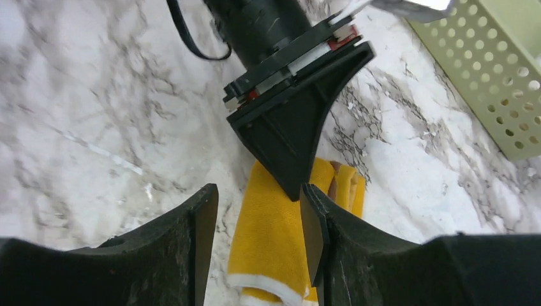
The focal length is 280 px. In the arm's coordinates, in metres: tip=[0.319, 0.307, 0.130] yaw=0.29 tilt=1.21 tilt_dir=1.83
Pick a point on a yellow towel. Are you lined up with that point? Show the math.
Yellow towel: pixel (267, 270)
Going straight down, the gripper lands at: (256, 209)
Offset right in the image ≈ 0.007 m
Offset up in the image ≈ -0.045 m
Image right, in the arm's axes = (cos(yaw), sin(yaw)) = (cos(0.29), sin(0.29)) = (0.958, 0.286)
Image up, in the arm's axes = (-sin(yaw), cos(yaw)) = (-0.286, 0.958)
Move = offset right × image right + offset up × image up = 0.007 × (0.958, 0.286) + (-0.045) × (-0.286, 0.958) = (0.020, -0.041) m
Target = tip + move = (0.319, 0.307) + (0.020, -0.041) = (0.339, 0.266) m
Length of the move = √(0.020² + (-0.041)²) = 0.046 m
Lined up (within 0.02 m)? 0.046 ≥ 0.02, so no
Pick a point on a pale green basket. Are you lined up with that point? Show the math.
Pale green basket: pixel (481, 43)
Going straight down, the gripper lands at: (256, 209)
Offset right in the image ≈ 0.214 m
Offset up in the image ≈ 0.155 m
Image right, in the arm's axes = (cos(yaw), sin(yaw)) = (cos(0.29), sin(0.29)) = (0.958, 0.286)
Image up, in the arm's axes = (-sin(yaw), cos(yaw)) = (-0.286, 0.958)
Move = offset right × image right + offset up × image up = 0.214 × (0.958, 0.286) + 0.155 × (-0.286, 0.958) = (0.161, 0.210) m
Target = tip + move = (0.319, 0.307) + (0.161, 0.210) = (0.480, 0.517) m
Length of the move = √(0.161² + 0.210²) = 0.265 m
Lined up (within 0.02 m)? 0.265 ≥ 0.02, so no
